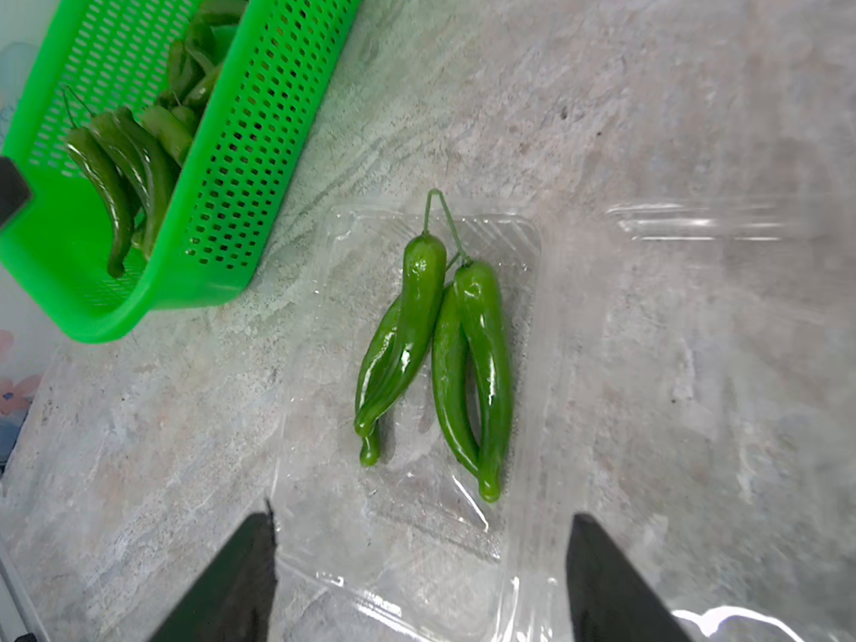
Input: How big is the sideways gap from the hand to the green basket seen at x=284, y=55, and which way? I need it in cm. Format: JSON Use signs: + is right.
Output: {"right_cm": -9.4}
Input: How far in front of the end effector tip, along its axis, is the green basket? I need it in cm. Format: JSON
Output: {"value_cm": 27.6}
